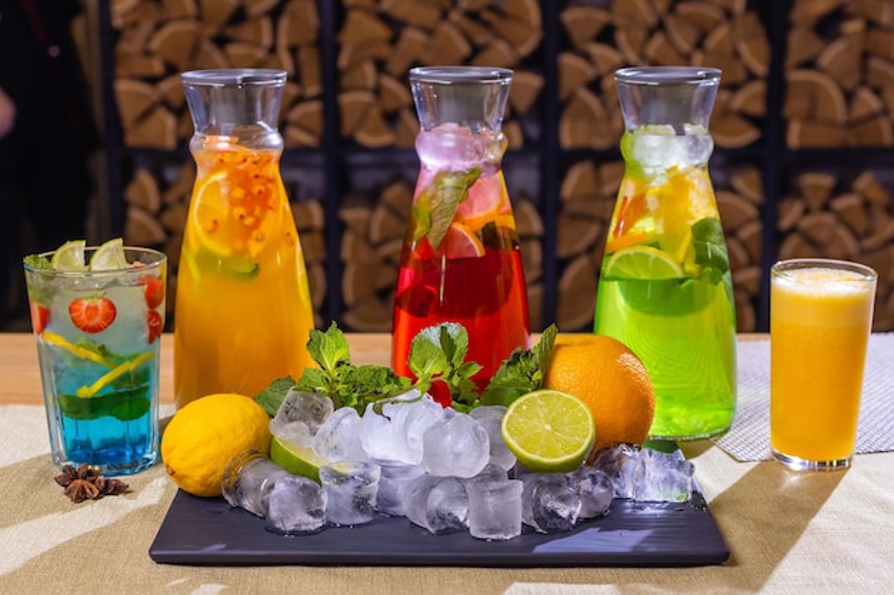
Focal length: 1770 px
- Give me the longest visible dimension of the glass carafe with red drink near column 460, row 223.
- 0.8 feet
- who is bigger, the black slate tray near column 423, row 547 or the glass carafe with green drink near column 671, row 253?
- the black slate tray
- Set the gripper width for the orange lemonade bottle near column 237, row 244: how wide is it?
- 0.3 feet
